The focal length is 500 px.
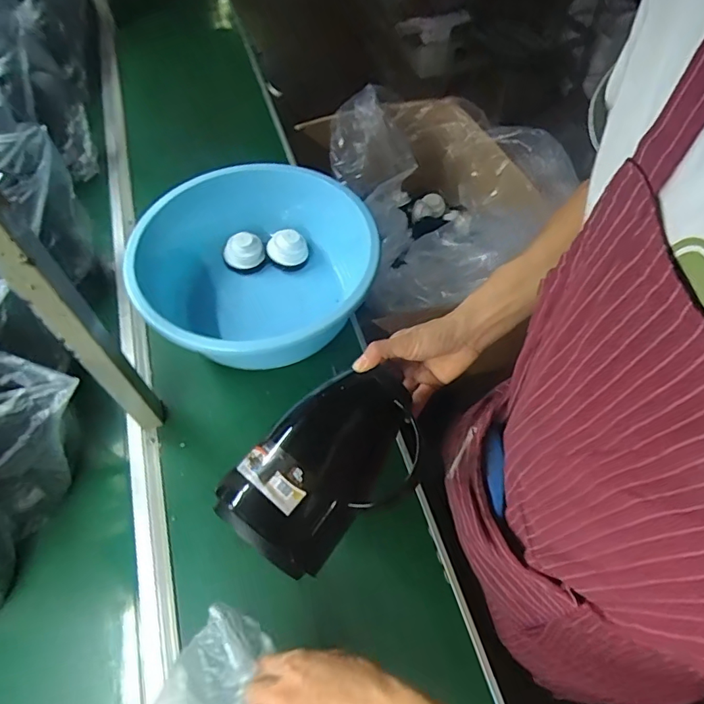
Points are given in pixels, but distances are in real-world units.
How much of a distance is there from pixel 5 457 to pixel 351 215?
54.4cm

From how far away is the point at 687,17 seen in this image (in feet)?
0.693

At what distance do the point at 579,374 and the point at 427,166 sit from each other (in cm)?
102.7

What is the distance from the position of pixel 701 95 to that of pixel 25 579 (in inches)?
31.76

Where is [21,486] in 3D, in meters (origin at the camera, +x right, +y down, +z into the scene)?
(-0.390, 0.159, 0.588)

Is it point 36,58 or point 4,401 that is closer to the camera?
point 4,401

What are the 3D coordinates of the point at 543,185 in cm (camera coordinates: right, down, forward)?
(38.1, -33.0, 98.7)

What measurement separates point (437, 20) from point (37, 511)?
84.40 inches

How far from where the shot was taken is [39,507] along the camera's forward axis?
63.2cm

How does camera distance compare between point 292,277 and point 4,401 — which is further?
point 292,277

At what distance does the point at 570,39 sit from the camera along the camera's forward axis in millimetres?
1908

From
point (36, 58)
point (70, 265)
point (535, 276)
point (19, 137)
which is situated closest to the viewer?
point (535, 276)

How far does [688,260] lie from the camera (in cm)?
22.1

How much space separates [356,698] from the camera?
15.73 inches

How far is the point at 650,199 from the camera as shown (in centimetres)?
23.8

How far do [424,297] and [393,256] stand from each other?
8.11 inches

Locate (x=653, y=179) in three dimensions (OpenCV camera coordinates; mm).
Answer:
(143, -82, 236)

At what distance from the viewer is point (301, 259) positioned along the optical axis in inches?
33.50

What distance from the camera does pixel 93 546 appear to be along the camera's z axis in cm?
73.1

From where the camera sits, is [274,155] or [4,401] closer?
[4,401]

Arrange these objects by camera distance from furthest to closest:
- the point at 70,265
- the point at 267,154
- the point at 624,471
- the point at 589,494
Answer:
the point at 267,154, the point at 70,265, the point at 589,494, the point at 624,471

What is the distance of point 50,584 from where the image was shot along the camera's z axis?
665 mm

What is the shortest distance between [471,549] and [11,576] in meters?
0.555
